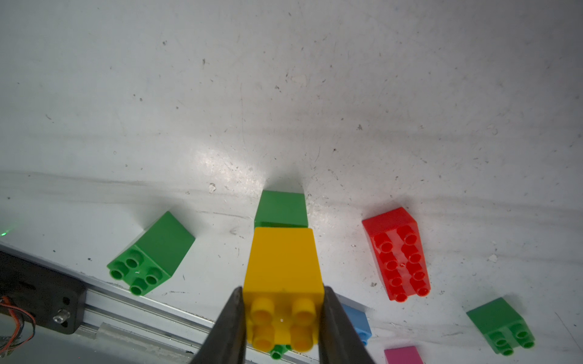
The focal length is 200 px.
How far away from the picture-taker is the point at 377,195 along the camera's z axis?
0.496ft

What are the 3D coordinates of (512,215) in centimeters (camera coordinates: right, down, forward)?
(17.2, 2.4, 15.3)

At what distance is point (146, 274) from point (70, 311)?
148 mm

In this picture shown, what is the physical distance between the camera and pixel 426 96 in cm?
12.6

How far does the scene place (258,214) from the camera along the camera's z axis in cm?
12.8

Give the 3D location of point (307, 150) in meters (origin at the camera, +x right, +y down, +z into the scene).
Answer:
(0.016, -0.020, 0.141)

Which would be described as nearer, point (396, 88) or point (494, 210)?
point (396, 88)

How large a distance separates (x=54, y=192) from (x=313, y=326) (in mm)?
211

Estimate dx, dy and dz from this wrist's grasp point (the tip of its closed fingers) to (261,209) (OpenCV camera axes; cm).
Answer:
(-1.5, -3.4, 3.8)

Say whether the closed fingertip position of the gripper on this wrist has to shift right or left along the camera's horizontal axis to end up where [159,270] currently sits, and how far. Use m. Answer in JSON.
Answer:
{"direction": "left", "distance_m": 0.083}

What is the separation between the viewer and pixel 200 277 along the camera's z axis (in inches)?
7.33

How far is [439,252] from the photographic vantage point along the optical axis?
0.168 meters

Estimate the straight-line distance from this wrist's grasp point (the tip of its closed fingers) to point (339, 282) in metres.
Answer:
0.106

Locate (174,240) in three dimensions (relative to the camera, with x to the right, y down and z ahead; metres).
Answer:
(-0.082, 0.041, 0.153)

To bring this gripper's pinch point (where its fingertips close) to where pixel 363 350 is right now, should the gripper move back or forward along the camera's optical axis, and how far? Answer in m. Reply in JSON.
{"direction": "back", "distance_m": 0.034}

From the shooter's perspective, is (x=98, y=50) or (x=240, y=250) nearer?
(x=98, y=50)

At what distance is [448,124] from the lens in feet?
0.431

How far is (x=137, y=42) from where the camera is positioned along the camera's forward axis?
12.1 centimetres

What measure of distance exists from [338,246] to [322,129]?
0.299 ft

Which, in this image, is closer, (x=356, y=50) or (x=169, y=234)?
(x=356, y=50)

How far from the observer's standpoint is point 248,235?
0.168 meters

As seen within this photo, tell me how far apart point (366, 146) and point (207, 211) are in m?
0.126

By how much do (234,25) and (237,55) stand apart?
0.014 meters

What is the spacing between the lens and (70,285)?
0.190m

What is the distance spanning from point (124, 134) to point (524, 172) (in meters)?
0.277
